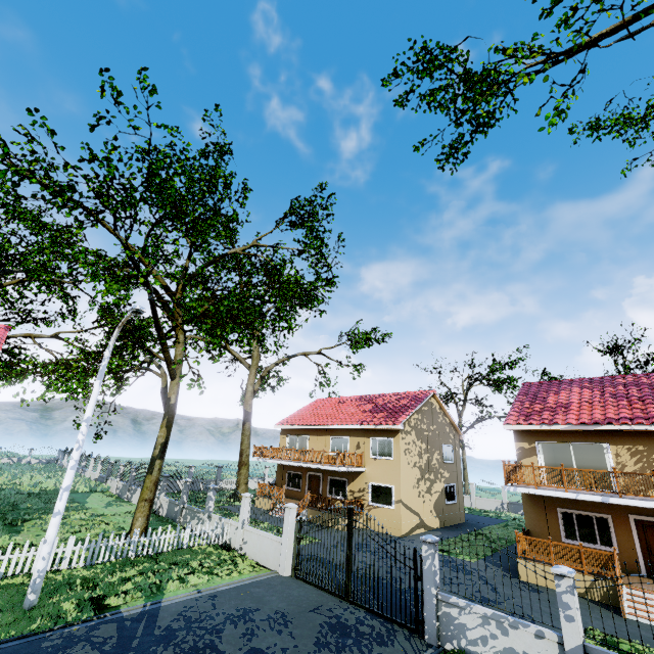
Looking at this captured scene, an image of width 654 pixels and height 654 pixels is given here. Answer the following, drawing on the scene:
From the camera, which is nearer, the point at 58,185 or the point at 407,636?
the point at 407,636

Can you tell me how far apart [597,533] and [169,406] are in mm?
21518

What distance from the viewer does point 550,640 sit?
754 centimetres

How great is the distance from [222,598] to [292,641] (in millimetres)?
3389

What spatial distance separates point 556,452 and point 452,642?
56.7ft

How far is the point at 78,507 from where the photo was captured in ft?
69.8

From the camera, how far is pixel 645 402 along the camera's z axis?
15727mm

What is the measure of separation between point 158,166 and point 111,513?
71.3ft

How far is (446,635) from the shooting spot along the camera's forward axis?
8930mm

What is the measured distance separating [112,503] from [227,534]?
45.0 feet

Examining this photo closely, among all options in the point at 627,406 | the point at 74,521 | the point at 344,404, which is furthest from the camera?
the point at 344,404

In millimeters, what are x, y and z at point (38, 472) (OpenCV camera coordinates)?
(-31643, 15962, 35844)

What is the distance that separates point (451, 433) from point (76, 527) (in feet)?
86.8

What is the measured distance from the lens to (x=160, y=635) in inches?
335

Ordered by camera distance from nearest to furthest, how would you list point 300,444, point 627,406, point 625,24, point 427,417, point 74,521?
point 625,24 < point 627,406 < point 74,521 < point 427,417 < point 300,444

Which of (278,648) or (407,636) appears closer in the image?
(278,648)

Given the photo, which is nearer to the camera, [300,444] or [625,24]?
[625,24]

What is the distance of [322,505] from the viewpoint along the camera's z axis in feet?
75.5

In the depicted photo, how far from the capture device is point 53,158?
8711 mm

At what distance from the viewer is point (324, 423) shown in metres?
26.8

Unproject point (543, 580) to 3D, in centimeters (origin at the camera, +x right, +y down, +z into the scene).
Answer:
(920, 1081, 1392)

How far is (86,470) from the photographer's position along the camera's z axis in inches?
1403

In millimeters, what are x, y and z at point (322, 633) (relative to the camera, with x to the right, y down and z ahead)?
(-128, 8526, 9109)
